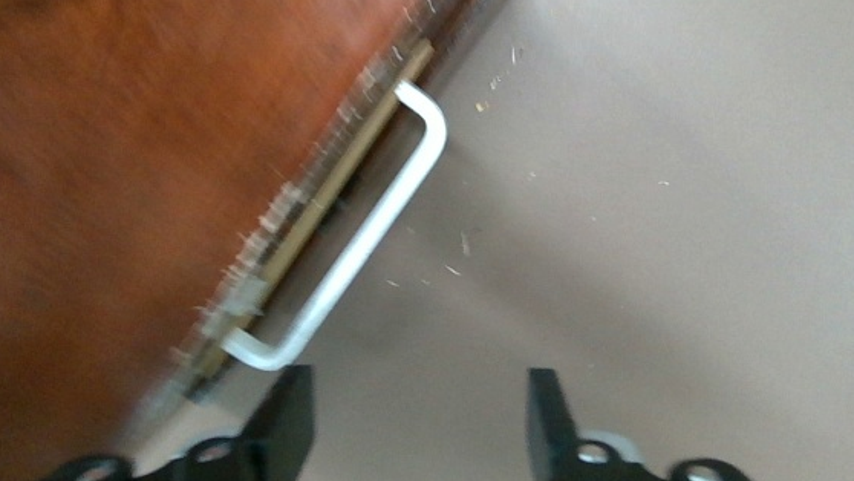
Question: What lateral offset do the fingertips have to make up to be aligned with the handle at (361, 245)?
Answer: 1.3 in left

